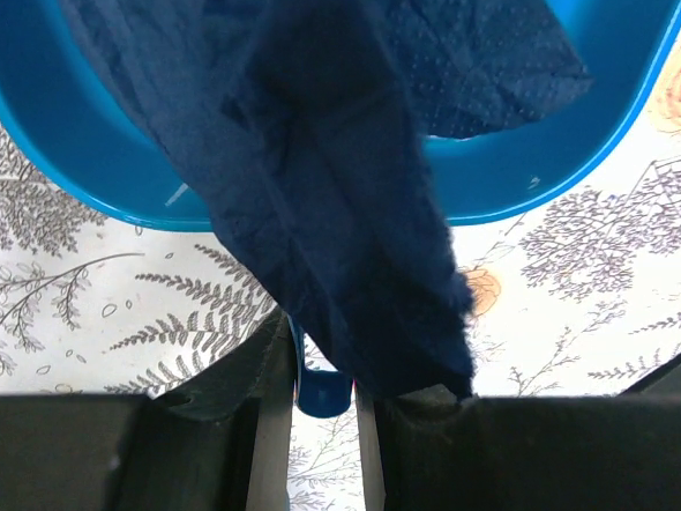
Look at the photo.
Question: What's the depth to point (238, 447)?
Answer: 6.0 cm

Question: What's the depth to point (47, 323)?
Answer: 18.0 cm

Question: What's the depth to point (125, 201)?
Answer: 9.1 cm

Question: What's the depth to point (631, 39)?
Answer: 8.2 cm

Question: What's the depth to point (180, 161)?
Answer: 9.9 cm

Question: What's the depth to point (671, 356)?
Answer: 21.7 cm

